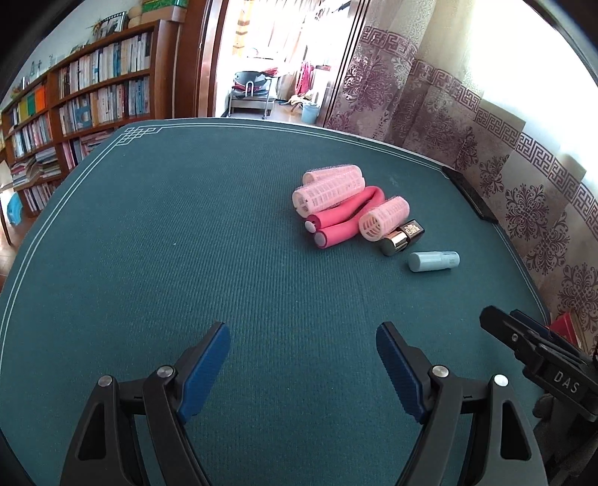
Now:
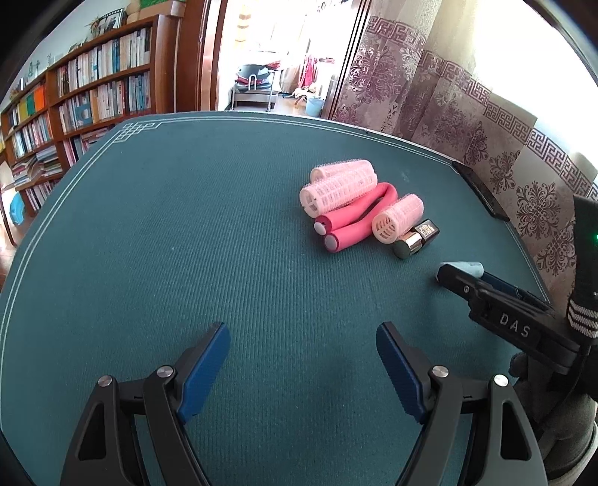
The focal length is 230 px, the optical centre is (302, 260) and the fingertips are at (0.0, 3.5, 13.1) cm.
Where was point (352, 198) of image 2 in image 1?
[341, 200]
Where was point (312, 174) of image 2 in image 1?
[304, 177]
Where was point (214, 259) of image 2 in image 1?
[212, 255]
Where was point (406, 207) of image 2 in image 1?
[392, 208]
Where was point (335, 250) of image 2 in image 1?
[324, 246]
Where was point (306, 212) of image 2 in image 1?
[298, 212]
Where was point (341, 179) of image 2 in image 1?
[331, 183]
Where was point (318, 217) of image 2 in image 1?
[308, 217]
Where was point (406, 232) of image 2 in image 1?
[391, 231]
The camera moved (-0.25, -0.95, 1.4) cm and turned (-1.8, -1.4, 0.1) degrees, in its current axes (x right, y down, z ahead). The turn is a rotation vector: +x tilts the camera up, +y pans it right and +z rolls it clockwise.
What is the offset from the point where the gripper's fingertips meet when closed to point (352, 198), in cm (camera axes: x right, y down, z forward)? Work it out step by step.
Match in image 1: (341, 200)
Lens distortion: small
Without the rotation = (341, 200) rotated by (1.8, 1.4, -0.1) degrees = (347, 192)
Parallax in y = 192 - 198 = -6 px, too small to triangulate
Estimated depth ≈ 19.6 cm
Right of the camera ≈ 4.4 cm
Down from the camera ≈ -5.5 cm
Offset = (right, down, depth) - fingertips = (4.4, -5.5, 19.6) - (0.0, 3.5, 13.1) = (4.4, -9.0, 6.5) cm
Would the fingertips close on that exact spot? no
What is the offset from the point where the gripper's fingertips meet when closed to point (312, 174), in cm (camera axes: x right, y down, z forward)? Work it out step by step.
Match in image 1: (304, 177)
Lens distortion: small
Without the rotation = (304, 177) rotated by (1.8, 1.4, -0.1) degrees = (310, 169)
Parallax in y = 169 - 174 = -5 px, too small to triangulate
Estimated depth ≈ 20.9 cm
Right of the camera ≈ 1.0 cm
Down from the camera ≈ -8.3 cm
Offset = (right, down, depth) - fingertips = (1.0, -8.3, 20.9) - (0.0, 3.5, 13.1) = (1.0, -11.8, 7.8) cm
Would the fingertips close on that exact spot? no
